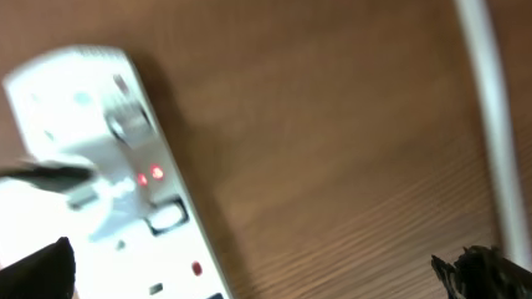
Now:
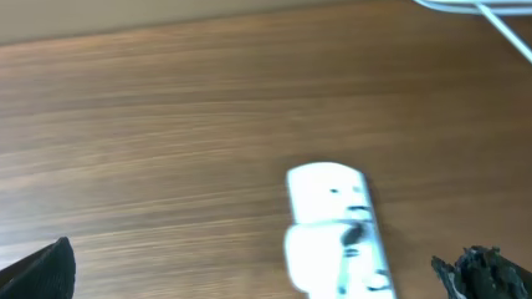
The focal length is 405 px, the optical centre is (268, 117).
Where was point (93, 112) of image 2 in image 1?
out of view
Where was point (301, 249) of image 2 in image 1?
[6, 215]
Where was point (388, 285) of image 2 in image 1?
[188, 217]
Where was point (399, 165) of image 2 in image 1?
[199, 26]
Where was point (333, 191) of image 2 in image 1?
[80, 97]
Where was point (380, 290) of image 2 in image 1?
[174, 229]
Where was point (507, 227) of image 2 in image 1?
[365, 77]
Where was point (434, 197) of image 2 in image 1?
[256, 62]
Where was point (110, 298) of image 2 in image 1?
out of view
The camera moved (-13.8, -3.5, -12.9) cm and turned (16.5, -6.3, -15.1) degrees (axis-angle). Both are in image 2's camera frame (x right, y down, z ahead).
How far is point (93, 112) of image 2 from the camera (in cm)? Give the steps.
In image 1: out of view, so can't triangulate
Depth ~ 41.6 cm
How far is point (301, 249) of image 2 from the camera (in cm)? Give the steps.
In image 1: (6, 215)
Lens distortion: small
With the camera's turn undone = (6, 215) rotated by (-16.5, 6.3, 15.1) degrees = (14, 266)
Parallax in x = 14 - 301 = -287 px
Pixels from centre = 14 - 268 = -254 px
Depth = (focal length * move right - pixels from centre * move ahead) / parallax = (405 * (-13.8) - (-254) * (-12.9)) / (-287) = (-5589 - 3276.6) / (-287) = -8865.6 / (-287) = 30.9 cm
